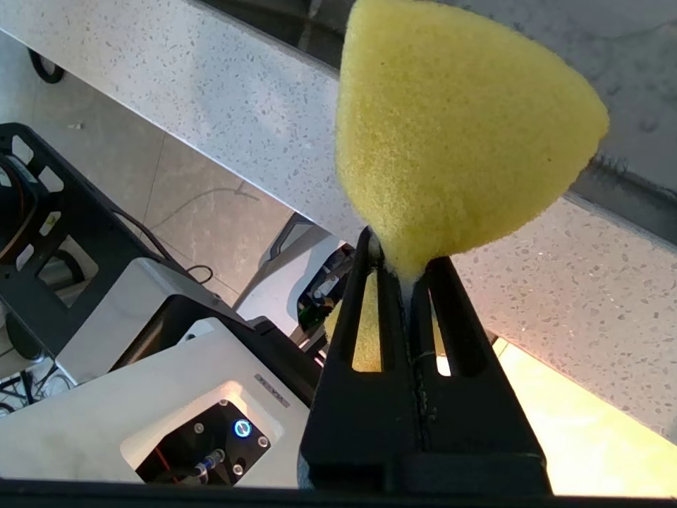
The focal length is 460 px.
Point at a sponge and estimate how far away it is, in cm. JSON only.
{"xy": [460, 134], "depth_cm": 9.0}
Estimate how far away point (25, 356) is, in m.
1.592
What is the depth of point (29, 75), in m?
1.701
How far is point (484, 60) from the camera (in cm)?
8.7
